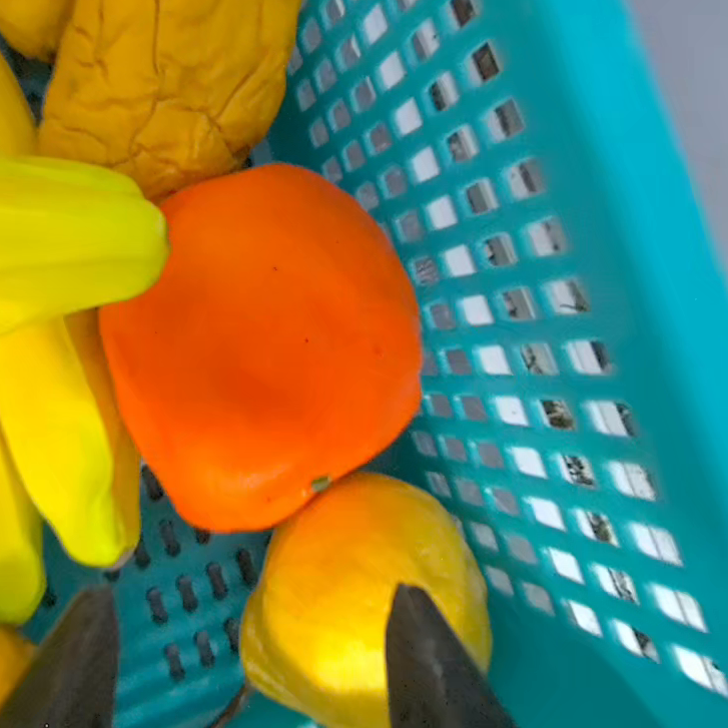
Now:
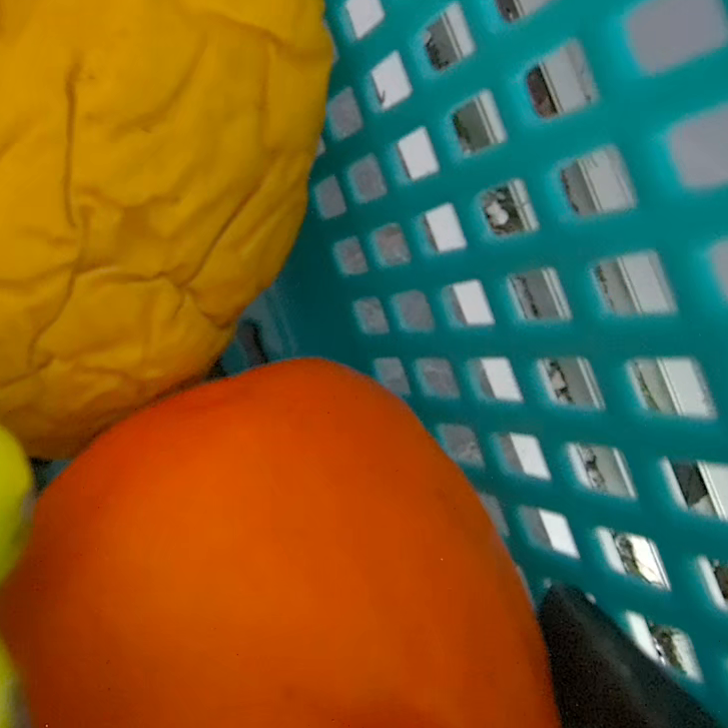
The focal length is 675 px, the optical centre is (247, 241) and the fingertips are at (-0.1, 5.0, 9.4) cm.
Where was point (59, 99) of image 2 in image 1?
[151, 5]
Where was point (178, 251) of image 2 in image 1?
[210, 97]
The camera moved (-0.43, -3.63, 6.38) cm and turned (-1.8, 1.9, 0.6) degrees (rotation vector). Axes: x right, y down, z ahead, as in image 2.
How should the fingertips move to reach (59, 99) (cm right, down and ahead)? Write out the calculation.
In image 1: (151, 5)
Lens distortion: small, but non-square pixels can throw off triangulation
Estimated depth ≈ 8.1 cm
Right of the camera = (x − centre x) × depth ÷ focal length = (59 − 247) × 8.1 ÷ 675 = -2.3 cm
Down from the camera = (y − centre y) × depth ÷ focal length = (99 − 241) × 8.1 ÷ 675 = -1.7 cm
Offset = (right, down, depth) − fingertips = (-2.3, -1.7, 8.1) − (-0.1, 5.0, 9.4) = (-2.2, -6.7, -1.3) cm
Is that point where the fingertips would close? no
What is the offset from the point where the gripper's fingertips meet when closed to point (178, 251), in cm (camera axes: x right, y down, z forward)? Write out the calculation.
In image 1: (210, 97)
Lens distortion: small, but non-square pixels can throw off triangulation
Estimated depth ≈ 8.8 cm
Right of the camera = (x − centre x) × depth ÷ focal length = (178 − 247) × 8.8 ÷ 675 = -0.9 cm
Down from the camera = (y − centre y) × depth ÷ focal length = (251 − 241) × 8.8 ÷ 675 = 0.1 cm
Offset = (right, down, depth) − fingertips = (-0.9, 0.1, 8.8) − (-0.1, 5.0, 9.4) = (-0.8, -4.9, -0.6) cm
Is that point where the fingertips would close? no
